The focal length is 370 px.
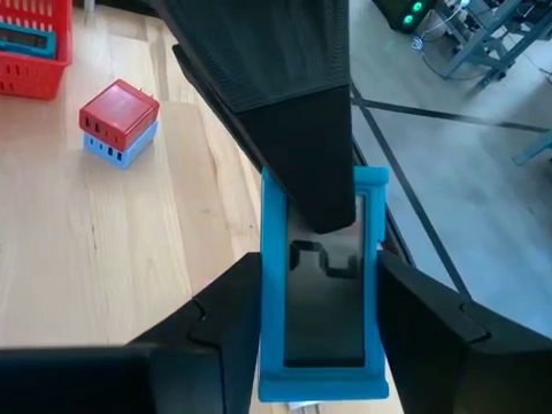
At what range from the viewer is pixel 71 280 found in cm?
29.6

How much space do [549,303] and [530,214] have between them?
0.678 meters

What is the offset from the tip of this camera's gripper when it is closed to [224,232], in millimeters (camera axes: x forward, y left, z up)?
(268, 64, -8)

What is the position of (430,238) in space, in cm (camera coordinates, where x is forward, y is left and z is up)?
(186.6, -78.3, -16.0)

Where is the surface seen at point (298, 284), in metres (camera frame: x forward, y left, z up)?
(0.098, -0.006, -0.020)

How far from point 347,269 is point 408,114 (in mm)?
2617

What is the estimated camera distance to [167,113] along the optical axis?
43.3 cm

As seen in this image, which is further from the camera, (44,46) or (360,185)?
(44,46)

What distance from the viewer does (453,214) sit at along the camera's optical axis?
2063 millimetres

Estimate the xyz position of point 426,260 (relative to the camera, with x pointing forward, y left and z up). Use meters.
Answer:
(1.763, -0.718, -0.255)

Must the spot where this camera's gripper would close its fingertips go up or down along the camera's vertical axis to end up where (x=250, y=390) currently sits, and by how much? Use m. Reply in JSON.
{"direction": "down", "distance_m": 0.026}

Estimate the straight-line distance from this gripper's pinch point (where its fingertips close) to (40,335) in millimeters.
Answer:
251

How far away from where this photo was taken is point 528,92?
12.373ft

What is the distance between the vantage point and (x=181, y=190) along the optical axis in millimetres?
383

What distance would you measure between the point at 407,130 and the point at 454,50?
1.534 metres

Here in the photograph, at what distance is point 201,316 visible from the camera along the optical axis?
0.068 meters

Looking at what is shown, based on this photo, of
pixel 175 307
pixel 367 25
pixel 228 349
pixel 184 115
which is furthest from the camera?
pixel 367 25

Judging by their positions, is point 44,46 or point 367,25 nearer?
point 44,46

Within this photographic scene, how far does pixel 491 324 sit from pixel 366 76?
2679 mm

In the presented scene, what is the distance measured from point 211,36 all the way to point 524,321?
224.0 cm

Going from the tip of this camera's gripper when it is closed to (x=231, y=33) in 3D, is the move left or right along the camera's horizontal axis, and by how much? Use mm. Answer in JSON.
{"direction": "left", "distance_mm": 23}

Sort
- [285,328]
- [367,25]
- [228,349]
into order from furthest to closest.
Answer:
[367,25] > [285,328] > [228,349]

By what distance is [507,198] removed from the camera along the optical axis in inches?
95.38

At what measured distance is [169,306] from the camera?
1.035 feet

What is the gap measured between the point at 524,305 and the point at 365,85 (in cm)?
158.5

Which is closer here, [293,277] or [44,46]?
[293,277]

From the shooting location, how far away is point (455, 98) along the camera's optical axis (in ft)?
9.643
